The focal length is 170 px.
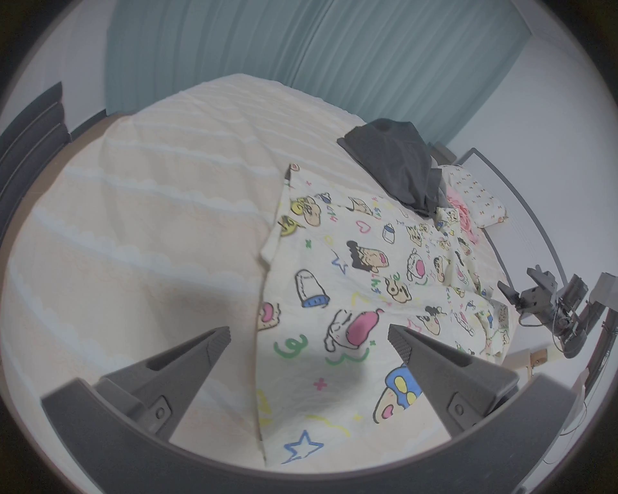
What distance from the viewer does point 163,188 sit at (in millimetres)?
133

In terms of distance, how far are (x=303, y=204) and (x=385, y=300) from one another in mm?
137

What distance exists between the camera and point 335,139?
405mm

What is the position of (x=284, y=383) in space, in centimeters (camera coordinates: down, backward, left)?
(8.6, -8.6, 1.5)

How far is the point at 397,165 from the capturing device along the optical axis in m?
0.316

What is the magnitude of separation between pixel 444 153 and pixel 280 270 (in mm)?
2109

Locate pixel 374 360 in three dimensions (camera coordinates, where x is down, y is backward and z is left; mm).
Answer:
(82, -102, -48)

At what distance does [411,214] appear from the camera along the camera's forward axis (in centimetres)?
32.9

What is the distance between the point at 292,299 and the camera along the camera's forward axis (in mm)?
118

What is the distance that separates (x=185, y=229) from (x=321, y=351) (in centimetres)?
14.7

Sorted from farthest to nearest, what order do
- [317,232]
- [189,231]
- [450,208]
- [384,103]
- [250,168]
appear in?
[384,103] > [450,208] > [250,168] > [317,232] > [189,231]

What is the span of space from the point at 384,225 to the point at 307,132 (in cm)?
29.0

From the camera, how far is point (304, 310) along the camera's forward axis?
118mm

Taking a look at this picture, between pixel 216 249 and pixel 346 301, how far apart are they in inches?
4.53

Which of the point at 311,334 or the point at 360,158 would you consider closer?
the point at 311,334

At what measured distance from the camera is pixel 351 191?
24.9 centimetres

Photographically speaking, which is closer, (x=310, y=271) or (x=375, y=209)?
(x=310, y=271)

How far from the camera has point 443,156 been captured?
1288 mm

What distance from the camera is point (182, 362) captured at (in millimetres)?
45

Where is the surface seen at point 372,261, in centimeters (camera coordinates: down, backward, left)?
(1.8, -19.2, -7.7)

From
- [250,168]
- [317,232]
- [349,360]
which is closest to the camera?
[349,360]

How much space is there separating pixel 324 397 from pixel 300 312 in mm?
61

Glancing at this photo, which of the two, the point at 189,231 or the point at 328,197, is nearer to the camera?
the point at 189,231
